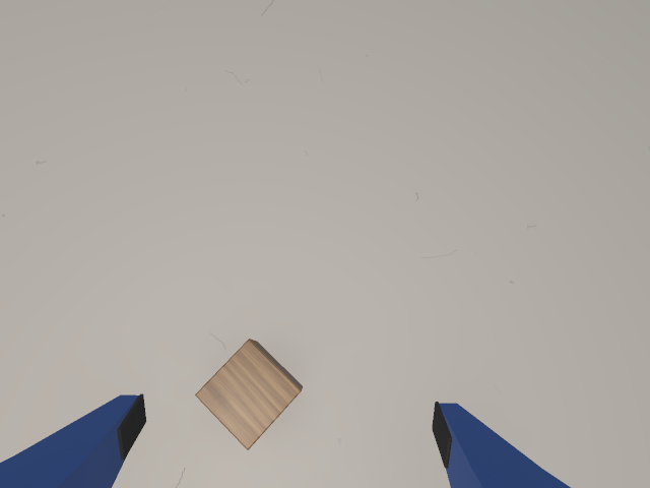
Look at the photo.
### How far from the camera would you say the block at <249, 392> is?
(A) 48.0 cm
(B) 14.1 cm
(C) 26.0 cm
(B) 14.1 cm

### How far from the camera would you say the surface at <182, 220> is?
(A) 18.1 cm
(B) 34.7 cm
(A) 18.1 cm

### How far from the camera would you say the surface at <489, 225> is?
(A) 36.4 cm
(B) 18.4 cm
(B) 18.4 cm

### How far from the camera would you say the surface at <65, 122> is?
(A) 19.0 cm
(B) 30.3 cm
(A) 19.0 cm

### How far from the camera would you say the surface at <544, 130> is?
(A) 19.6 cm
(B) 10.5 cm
(A) 19.6 cm

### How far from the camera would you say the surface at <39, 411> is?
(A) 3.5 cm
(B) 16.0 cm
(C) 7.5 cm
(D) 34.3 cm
(B) 16.0 cm

